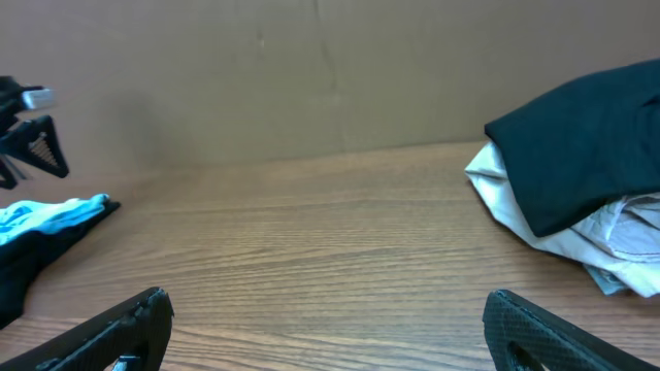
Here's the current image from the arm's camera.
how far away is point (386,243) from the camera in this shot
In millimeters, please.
It's 414 mm away.
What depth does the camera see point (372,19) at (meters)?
Close to 0.491 m.
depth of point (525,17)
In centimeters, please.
46.1 cm from the camera.
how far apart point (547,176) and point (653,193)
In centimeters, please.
Straight line: 7.2 cm.
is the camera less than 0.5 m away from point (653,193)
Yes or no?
yes
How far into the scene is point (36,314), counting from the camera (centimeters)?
43.0 cm.
